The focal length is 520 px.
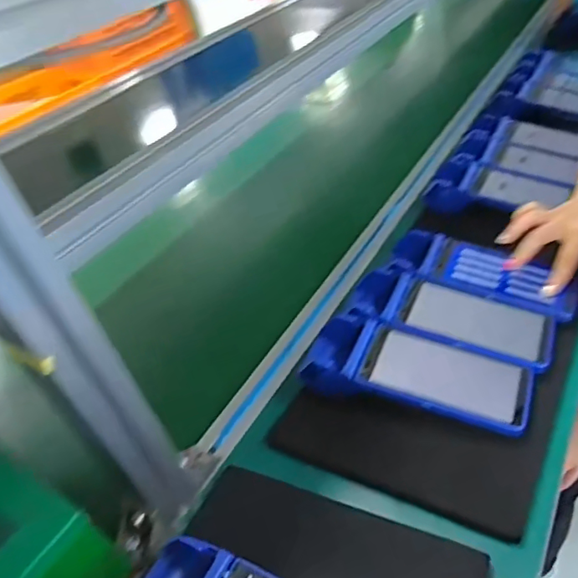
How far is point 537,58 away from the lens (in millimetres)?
1005

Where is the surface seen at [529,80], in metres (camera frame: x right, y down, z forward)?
(0.452, -0.386, 0.939)

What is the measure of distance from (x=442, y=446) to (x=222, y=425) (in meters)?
0.229

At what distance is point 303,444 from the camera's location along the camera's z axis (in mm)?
489

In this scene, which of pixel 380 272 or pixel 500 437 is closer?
pixel 500 437

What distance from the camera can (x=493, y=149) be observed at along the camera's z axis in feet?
2.496

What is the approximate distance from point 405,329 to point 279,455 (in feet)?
0.594

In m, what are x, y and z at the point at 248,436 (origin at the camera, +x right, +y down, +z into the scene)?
(-0.037, 0.151, 0.530)

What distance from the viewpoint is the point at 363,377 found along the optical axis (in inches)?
19.28

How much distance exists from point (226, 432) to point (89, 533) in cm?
17.1

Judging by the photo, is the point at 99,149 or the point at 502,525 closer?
the point at 502,525

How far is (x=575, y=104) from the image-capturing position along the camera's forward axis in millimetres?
877

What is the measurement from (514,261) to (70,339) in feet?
1.478

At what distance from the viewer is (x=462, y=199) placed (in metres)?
0.699

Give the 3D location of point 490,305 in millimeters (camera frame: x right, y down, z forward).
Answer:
(228, 20, 558)

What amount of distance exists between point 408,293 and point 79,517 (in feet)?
1.204

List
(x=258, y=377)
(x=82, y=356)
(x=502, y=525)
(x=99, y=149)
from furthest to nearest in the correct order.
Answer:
(x=99, y=149) > (x=258, y=377) > (x=502, y=525) > (x=82, y=356)

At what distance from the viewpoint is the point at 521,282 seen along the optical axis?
0.563 metres

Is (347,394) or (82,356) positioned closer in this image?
(82,356)

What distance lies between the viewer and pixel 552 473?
0.418m

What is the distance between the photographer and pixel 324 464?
0.475m

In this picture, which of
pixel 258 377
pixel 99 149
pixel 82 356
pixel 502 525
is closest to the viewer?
pixel 82 356

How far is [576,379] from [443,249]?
0.688 feet
